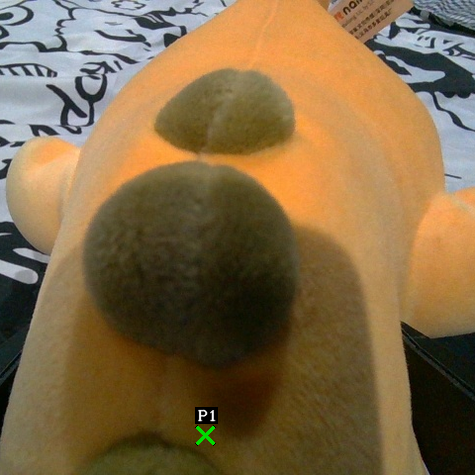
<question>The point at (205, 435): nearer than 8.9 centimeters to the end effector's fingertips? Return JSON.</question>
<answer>{"estimate": true}</answer>
